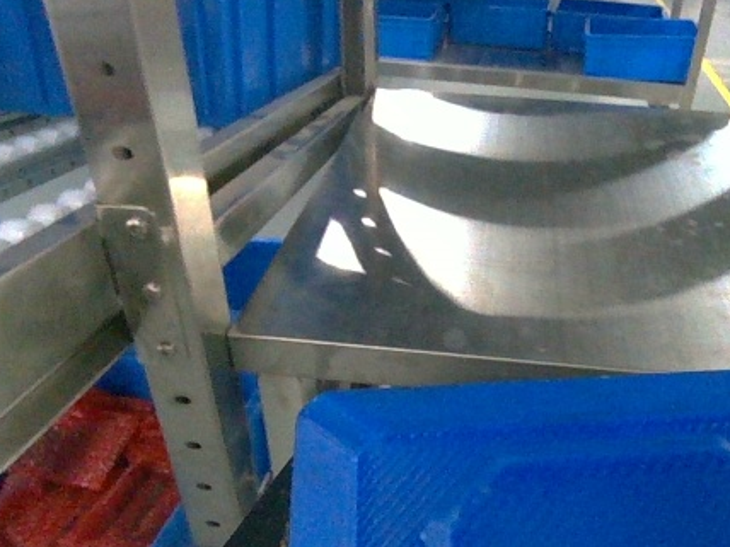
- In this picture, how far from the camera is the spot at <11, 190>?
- About 72.2 centimetres.
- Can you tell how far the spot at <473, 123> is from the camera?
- About 93.4 centimetres.
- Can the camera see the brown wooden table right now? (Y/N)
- N.
